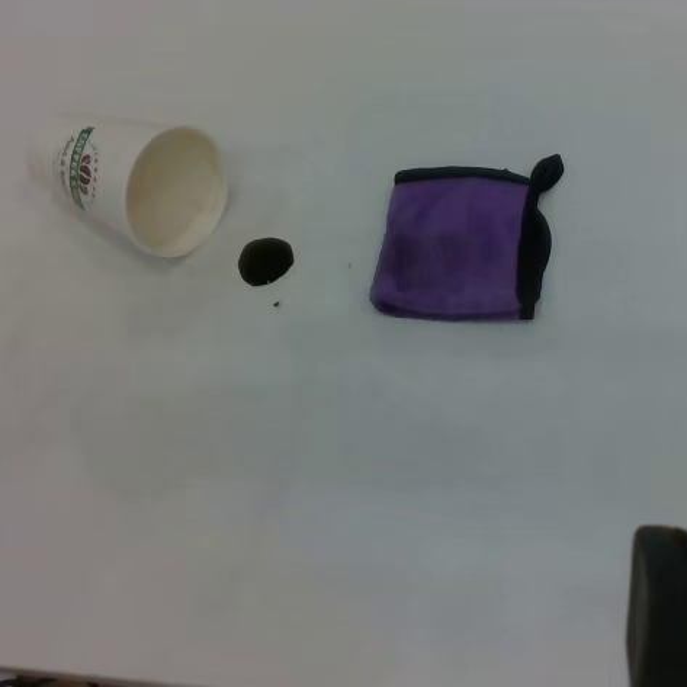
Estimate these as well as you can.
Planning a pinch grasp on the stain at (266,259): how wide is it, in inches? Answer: Looks like 1.5 in.
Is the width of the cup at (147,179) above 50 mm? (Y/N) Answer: Y
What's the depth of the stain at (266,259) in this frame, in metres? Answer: It's roughly 0.612 m from the lens.
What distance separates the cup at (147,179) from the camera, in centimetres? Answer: It's about 58.8 cm away.
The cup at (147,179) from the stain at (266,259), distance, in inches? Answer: Around 3.6 in.
